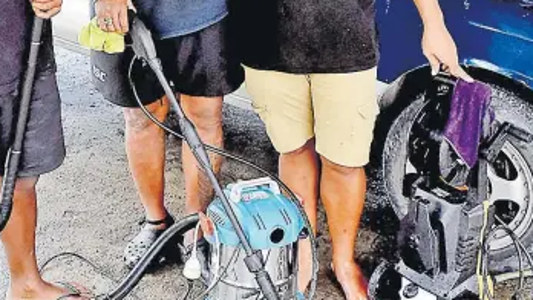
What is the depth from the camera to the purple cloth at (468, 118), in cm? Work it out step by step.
Opposite edges: (480, 81), (462, 162)
Real size across the line of sight ~ 26.6 cm
Apparent size = sqrt((480 - 462)**2 + (162 - 81)**2) = 83 px
Focal length ~ 800 px
Depth = focal length * real size / apparent size = 800 * 26.6 / 83 = 256.4 cm
